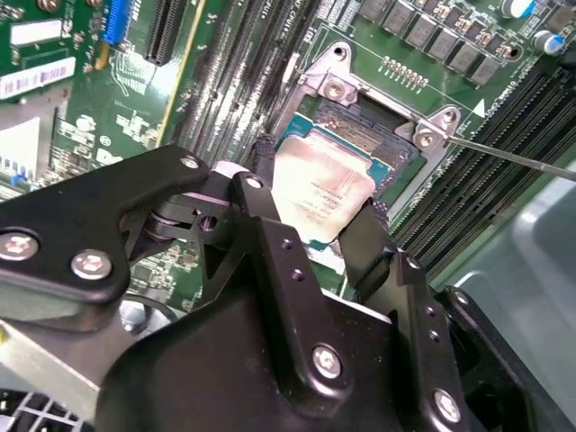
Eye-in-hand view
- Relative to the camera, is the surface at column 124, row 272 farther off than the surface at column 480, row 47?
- No.
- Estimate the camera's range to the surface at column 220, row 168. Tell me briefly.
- Roughly 0.120 metres from the viewpoint.
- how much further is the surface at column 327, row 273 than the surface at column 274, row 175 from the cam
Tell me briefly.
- Looks like 0.071 metres.
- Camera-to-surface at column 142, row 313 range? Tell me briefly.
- I'd estimate 0.269 metres.
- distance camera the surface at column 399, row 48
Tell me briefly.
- Its depth is about 0.144 metres.
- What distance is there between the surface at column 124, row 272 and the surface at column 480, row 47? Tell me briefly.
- Around 0.151 metres, point to point.
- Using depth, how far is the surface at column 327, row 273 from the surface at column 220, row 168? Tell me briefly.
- approx 0.115 metres
